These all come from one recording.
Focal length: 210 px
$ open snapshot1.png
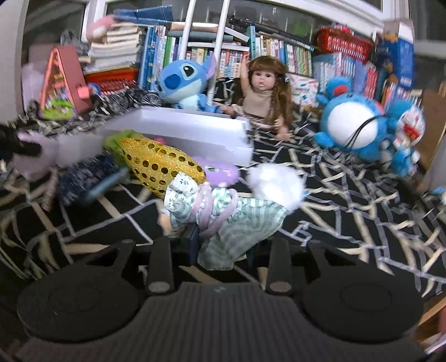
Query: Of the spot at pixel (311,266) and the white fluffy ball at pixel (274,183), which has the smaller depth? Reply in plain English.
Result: The spot at pixel (311,266), it seems.
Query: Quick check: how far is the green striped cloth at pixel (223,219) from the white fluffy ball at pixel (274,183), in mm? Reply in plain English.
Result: Roughly 147 mm.
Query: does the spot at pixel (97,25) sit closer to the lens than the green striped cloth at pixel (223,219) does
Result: No.
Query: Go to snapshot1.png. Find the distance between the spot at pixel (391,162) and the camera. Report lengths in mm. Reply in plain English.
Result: Roughly 463 mm from the viewpoint.
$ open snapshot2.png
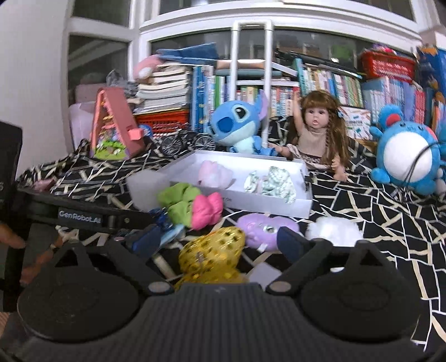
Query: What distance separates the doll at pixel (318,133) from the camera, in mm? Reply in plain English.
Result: It's roughly 498 mm from the lens.
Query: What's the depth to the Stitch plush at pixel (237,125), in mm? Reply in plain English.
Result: Looks like 522 mm.
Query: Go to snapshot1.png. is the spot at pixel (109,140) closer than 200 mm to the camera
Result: No.
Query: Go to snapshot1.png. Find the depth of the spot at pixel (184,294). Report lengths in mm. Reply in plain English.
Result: Its depth is about 52 mm.
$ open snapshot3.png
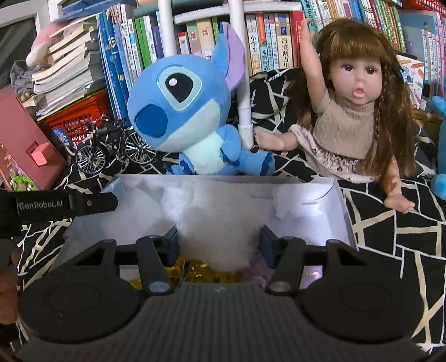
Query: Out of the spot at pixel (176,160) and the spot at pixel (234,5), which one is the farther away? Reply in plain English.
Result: the spot at pixel (176,160)
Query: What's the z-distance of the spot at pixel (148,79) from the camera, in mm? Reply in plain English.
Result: About 208 mm.
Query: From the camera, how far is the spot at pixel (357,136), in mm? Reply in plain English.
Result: Looks like 218 mm.
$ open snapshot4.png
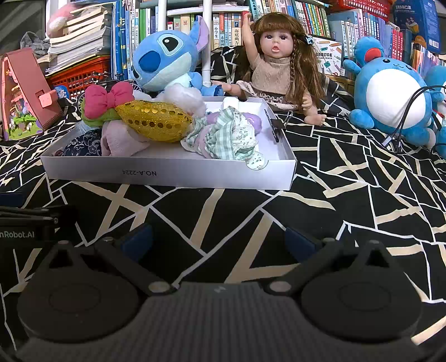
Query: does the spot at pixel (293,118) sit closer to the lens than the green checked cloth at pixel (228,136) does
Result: No.
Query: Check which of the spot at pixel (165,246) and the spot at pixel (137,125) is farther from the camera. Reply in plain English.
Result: The spot at pixel (137,125) sits farther back.
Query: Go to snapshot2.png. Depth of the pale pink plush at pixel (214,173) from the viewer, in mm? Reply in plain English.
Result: Somewhere near 373 mm.
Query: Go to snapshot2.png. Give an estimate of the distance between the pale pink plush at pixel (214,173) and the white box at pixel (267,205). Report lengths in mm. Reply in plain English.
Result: approx 112 mm
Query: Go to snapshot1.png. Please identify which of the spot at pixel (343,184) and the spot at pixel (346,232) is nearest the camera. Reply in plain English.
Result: The spot at pixel (346,232), I think.
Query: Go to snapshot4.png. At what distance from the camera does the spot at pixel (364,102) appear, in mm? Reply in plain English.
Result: Around 342 mm.
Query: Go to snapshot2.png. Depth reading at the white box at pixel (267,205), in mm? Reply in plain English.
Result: I'd estimate 319 mm.
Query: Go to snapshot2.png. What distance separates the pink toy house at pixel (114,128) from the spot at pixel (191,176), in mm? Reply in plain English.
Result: About 345 mm apart.
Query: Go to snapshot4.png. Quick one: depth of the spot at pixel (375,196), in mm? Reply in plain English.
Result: Its depth is about 186 mm.
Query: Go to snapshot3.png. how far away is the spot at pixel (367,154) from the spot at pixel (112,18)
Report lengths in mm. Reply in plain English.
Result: 440 mm
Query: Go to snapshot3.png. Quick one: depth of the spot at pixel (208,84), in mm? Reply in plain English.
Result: It's about 208 mm away.
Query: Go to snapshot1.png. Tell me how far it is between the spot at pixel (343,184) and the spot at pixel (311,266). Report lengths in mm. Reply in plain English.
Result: It comes to 344 mm.
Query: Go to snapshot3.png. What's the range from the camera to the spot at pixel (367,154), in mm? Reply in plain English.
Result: It's 221 mm away.
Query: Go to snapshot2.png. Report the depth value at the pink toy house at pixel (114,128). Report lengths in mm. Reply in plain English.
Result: Somewhere near 601 mm.
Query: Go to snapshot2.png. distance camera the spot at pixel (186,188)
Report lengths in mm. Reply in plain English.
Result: It's 307 mm away.
